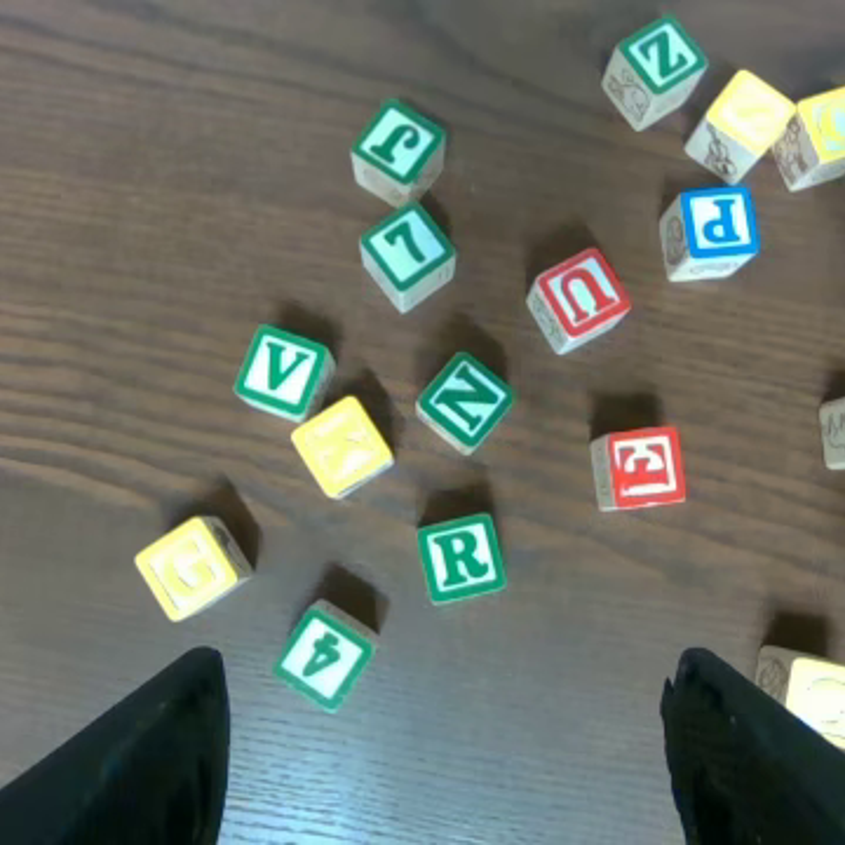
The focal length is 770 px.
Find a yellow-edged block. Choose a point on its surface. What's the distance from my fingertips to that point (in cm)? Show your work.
Where the fingertips would meet: pixel (434, 693), depth ≈ 9.5 cm
Yellow-edged block: pixel (339, 444), depth ≈ 30.0 cm
Forward = object depth − fingertip depth = 30.0 − 9.5 = 20.5 cm
Right of the fingertips ≈ -3.9 cm
Down from the fingertips ≈ -2.5 cm
Straight-line distance = √(forward² + right² + down²) = √(20.5² + (-3.9)² + (-2.5)²) = 21.0 cm
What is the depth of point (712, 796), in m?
0.082
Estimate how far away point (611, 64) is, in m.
0.339
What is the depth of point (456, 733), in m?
0.316
